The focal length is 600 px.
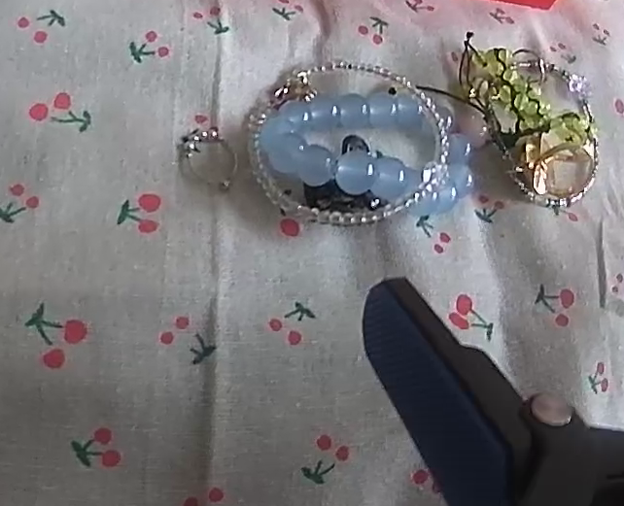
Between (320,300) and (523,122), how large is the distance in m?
0.10

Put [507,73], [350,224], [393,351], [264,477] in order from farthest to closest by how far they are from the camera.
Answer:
1. [507,73]
2. [350,224]
3. [264,477]
4. [393,351]

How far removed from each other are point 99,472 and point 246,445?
0.120 feet

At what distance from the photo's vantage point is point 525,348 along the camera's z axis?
18.2 centimetres

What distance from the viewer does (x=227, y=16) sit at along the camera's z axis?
7.34 inches

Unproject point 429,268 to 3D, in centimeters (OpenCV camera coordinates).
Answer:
(3.6, 0.6, 18.3)

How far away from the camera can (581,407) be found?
17.8 cm

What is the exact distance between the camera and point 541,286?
0.632ft

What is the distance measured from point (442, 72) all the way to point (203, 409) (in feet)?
0.47

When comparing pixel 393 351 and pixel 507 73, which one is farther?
pixel 507 73

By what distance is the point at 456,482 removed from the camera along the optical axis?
0.286ft

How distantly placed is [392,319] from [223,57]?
111 millimetres

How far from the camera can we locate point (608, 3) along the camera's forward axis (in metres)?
0.26

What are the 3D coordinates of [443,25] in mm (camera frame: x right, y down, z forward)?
(55, -82, 217)

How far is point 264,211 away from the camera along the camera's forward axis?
0.564 feet

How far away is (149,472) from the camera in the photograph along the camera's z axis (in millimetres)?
139

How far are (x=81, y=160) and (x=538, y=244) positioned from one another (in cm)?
15.3

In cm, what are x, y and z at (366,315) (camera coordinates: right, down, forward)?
(1.1, 1.3, 12.1)

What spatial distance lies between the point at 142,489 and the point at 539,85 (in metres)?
0.20

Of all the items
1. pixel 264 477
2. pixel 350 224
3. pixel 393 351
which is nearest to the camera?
pixel 393 351

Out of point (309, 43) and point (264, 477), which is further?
point (309, 43)

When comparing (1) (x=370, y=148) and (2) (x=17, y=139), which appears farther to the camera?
(1) (x=370, y=148)

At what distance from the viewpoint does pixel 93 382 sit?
0.463ft
